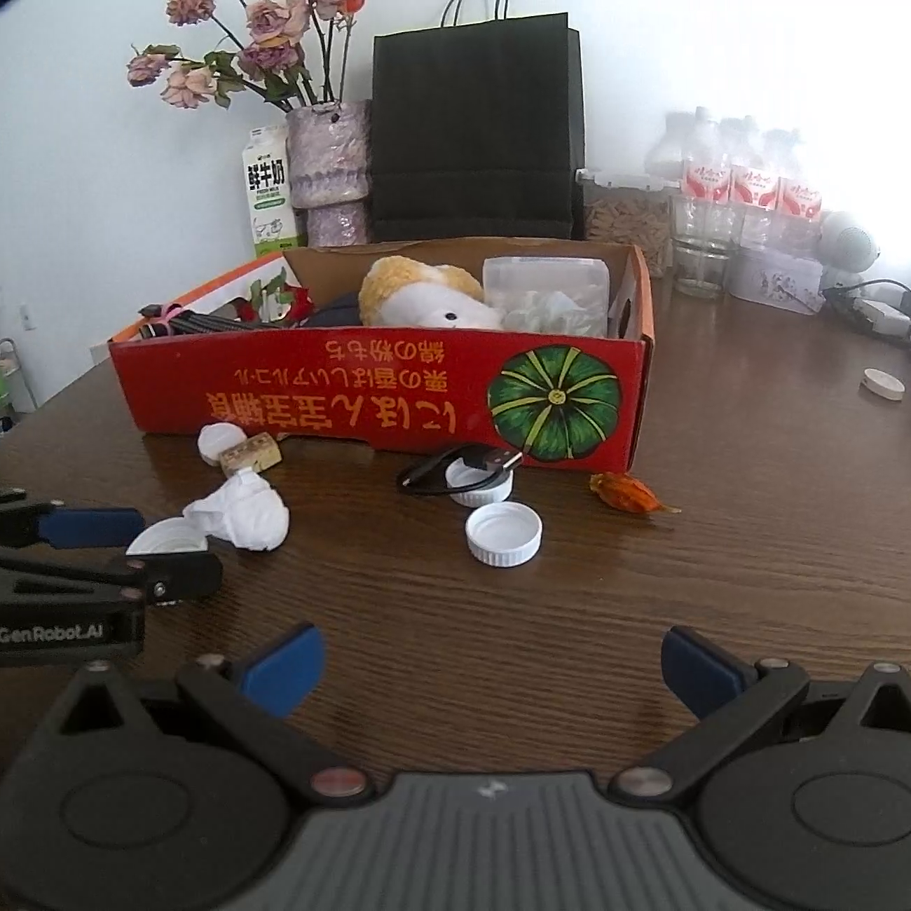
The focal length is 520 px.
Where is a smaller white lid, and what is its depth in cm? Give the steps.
Position in the image: (506, 532)
Edge pixels: (466, 534), (541, 534)
Span in the image = 541 - 466 = 75 px
True span ≈ 3.0 cm
Depth = focal length × true span / span in the image = 520 × 3.0 / 75 = 20.8 cm
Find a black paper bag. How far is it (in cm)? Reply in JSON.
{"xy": [478, 134], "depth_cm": 49.8}
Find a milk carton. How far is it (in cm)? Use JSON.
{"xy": [265, 156], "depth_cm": 57.6}
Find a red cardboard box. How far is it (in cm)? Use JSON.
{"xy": [564, 400], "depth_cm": 22.8}
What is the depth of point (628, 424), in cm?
22.9
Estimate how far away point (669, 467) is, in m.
0.26
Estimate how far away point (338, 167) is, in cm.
55.5
